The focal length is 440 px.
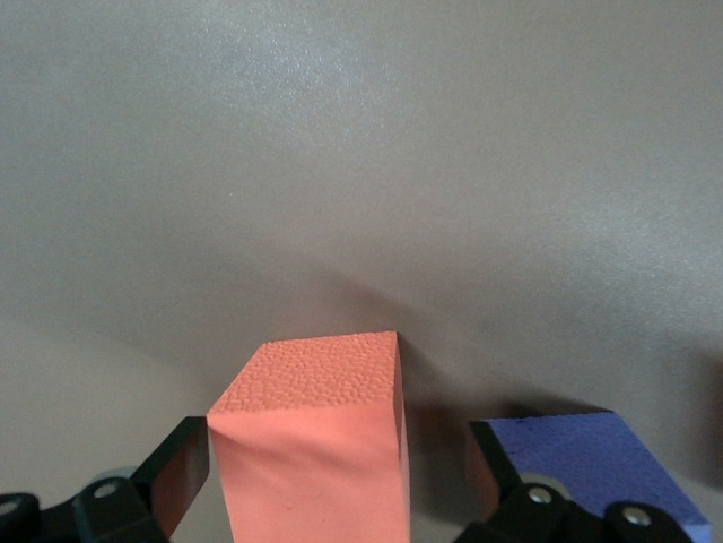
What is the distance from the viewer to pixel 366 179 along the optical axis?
0.176 m

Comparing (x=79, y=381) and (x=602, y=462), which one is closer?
(x=602, y=462)

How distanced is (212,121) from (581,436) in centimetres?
19.6

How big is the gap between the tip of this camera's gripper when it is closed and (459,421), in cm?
6.1

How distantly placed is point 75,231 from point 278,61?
11.6 centimetres

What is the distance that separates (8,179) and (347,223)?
0.491 feet

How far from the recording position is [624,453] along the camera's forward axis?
165mm

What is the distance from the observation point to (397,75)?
0.166 m

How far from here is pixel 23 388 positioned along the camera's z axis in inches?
8.36

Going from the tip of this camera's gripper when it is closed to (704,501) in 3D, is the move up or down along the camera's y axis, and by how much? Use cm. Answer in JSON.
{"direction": "down", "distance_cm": 3.8}

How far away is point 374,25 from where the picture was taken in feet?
0.535

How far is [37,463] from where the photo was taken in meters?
0.221

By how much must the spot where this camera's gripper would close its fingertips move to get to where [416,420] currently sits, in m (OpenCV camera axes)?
(0.033, 0.003, 0.033)

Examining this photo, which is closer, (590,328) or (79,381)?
(590,328)

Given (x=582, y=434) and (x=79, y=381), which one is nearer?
(x=582, y=434)

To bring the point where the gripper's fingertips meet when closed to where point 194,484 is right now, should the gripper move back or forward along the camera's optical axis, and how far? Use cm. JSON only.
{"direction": "back", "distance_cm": 2.5}

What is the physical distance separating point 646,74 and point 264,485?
19.5 centimetres

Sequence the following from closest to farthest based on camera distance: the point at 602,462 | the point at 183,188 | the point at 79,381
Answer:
the point at 602,462 < the point at 183,188 < the point at 79,381

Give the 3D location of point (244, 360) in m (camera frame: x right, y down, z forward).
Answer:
(-0.054, 0.038, 0.198)

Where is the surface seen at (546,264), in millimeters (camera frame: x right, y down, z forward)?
(73, -5, 177)

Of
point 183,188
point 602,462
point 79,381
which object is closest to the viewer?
point 602,462

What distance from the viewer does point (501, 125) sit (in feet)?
0.547

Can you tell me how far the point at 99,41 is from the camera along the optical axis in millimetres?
173

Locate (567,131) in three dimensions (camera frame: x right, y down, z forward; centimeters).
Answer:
(7.7, -5.5, 16.5)

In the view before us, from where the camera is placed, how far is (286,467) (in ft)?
0.443

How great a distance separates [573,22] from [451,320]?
4.75 inches

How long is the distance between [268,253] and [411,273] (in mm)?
61
